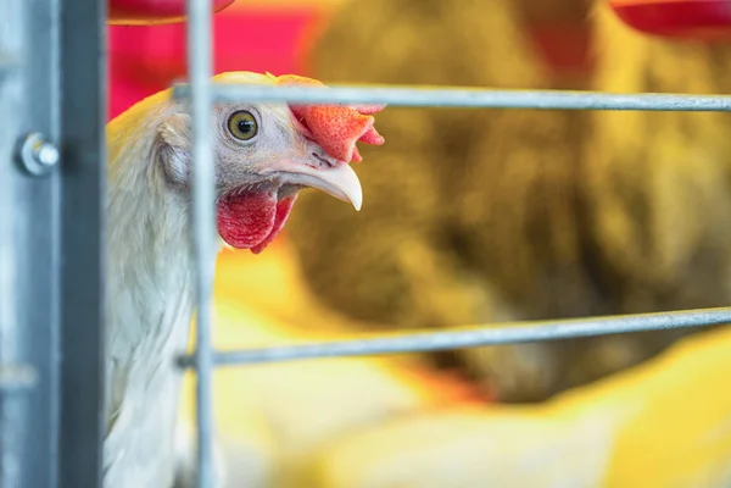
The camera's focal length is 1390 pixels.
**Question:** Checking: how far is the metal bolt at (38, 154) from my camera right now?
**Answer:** 44.0 cm

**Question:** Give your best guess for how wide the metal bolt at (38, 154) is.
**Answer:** 1.2 cm

